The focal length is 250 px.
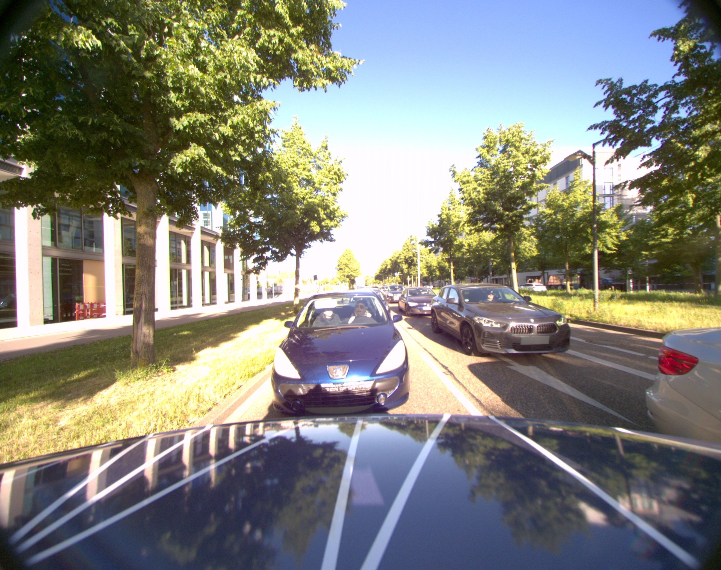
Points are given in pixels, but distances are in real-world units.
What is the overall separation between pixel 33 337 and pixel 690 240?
44.7 meters

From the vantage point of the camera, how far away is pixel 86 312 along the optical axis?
14.8m

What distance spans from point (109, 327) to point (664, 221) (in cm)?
3240

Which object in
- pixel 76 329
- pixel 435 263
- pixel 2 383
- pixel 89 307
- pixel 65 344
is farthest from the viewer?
pixel 435 263

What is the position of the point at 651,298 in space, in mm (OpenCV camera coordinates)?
(18793, 697, 16432)

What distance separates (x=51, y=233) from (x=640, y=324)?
27.5m

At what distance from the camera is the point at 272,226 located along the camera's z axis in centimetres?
1230

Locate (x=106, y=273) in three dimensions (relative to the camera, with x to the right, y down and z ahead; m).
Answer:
(-14.76, -0.82, 14.66)

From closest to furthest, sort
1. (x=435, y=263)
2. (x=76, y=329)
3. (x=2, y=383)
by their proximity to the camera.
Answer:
(x=2, y=383) < (x=76, y=329) < (x=435, y=263)

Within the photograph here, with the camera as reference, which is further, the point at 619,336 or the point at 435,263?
the point at 435,263

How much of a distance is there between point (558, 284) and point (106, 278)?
56.9m

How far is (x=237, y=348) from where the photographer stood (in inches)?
272

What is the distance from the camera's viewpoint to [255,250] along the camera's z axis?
13.2 m

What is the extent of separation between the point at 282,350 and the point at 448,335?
15.7ft

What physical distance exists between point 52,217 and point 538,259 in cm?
5200

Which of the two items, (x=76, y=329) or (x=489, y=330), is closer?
(x=489, y=330)

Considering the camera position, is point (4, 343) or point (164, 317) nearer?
point (4, 343)

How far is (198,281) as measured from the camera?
2228 cm

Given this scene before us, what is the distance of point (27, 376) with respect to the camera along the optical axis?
5156mm

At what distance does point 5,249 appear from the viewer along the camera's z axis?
1156 centimetres

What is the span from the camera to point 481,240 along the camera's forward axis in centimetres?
4248

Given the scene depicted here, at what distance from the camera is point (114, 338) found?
9266mm

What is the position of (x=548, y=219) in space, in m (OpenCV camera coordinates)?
(18.53, -6.77, 25.08)
